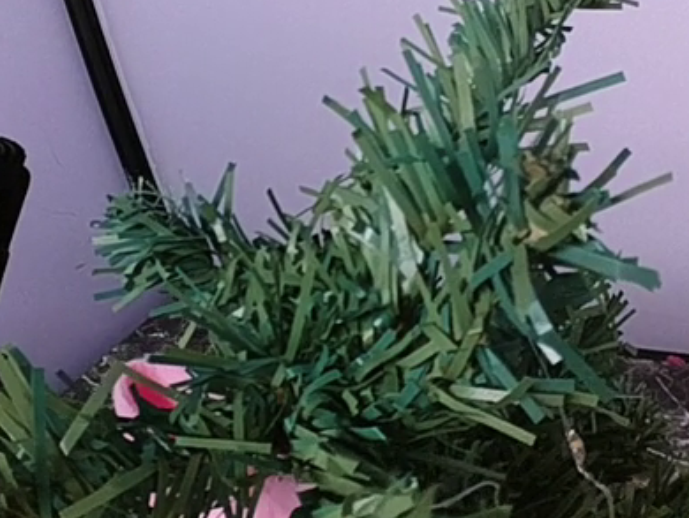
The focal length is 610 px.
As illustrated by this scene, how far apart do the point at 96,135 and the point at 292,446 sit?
33.10 inches

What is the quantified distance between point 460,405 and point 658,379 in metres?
0.556

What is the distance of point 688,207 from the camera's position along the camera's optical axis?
20.08 inches

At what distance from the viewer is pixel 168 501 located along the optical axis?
0.090 m

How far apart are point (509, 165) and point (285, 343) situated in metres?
0.047

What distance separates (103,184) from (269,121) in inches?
11.92

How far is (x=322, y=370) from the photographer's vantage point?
3.73 inches

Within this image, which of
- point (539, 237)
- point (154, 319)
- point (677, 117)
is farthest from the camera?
point (154, 319)

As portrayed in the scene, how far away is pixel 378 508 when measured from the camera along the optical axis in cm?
7.8

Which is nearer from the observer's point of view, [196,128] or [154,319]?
[196,128]

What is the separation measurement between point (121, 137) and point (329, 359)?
0.847m

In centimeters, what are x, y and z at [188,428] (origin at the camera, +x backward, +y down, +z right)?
(-9.3, 2.8, -2.5)

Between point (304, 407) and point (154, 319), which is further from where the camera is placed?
point (154, 319)

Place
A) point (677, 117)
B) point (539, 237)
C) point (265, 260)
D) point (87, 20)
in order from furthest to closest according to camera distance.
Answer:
1. point (87, 20)
2. point (677, 117)
3. point (265, 260)
4. point (539, 237)

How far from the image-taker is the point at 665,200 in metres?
0.520

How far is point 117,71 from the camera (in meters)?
0.811

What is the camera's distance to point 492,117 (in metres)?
0.088

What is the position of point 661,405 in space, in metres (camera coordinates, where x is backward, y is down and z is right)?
(-0.516, 0.144, 0.303)

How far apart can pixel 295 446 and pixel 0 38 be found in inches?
31.25

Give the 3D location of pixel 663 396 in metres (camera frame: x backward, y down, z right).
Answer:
(-0.525, 0.137, 0.310)

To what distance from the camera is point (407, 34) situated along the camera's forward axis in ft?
1.862

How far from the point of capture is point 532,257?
0.268 feet
